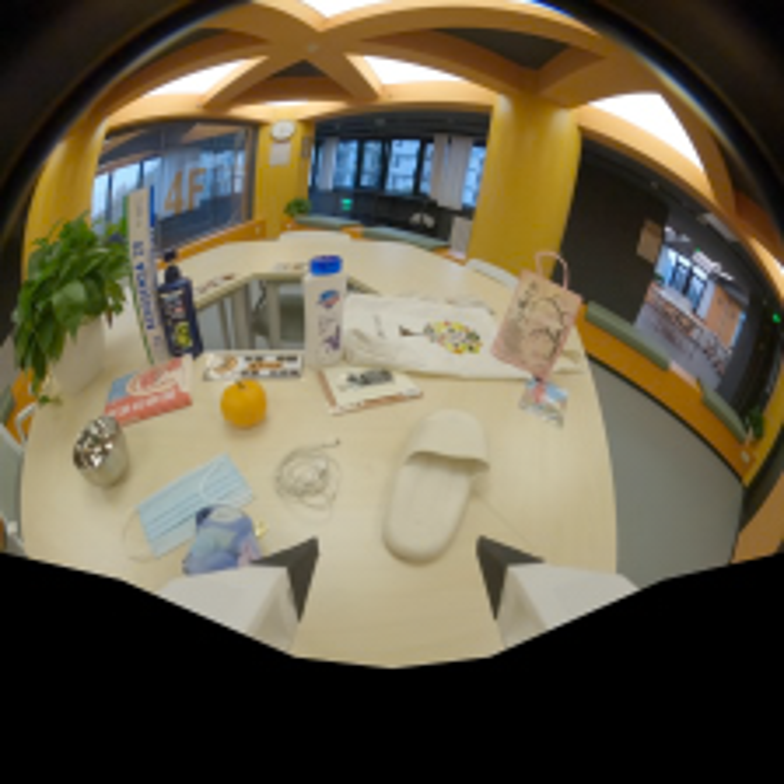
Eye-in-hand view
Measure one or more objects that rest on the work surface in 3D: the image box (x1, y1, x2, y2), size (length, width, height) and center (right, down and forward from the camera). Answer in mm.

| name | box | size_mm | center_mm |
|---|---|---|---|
| beige slipper | [382, 410, 490, 560] | [220, 102, 52] | [57, 107, 373] |

